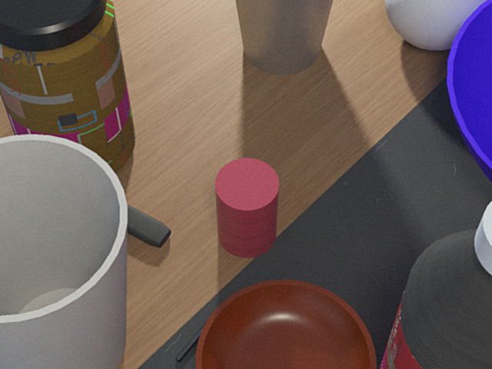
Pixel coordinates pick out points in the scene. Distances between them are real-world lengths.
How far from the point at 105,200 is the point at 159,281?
3.80 inches

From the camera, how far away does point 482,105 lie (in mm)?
510

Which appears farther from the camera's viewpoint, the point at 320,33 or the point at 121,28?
the point at 121,28

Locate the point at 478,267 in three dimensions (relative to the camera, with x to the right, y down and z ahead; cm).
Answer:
(8.0, 2.8, 29.7)

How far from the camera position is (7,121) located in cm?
53.2

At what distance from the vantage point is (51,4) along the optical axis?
0.41 m

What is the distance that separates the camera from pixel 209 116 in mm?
534

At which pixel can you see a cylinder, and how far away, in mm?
(247, 207), 437 mm

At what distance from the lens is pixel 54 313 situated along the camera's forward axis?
0.33 m

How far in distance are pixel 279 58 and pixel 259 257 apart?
13.5 centimetres

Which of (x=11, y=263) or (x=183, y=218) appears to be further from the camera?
(x=183, y=218)

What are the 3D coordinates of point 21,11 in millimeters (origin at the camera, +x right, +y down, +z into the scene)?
(-105, -81, 405)

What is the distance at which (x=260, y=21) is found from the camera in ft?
1.68

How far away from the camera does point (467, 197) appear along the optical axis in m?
0.50

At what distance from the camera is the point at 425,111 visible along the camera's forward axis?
534mm

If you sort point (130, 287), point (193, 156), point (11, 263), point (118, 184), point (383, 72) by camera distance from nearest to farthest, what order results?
point (118, 184) < point (11, 263) < point (130, 287) < point (193, 156) < point (383, 72)

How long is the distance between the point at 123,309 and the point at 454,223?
0.20 meters

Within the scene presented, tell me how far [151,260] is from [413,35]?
0.701 feet
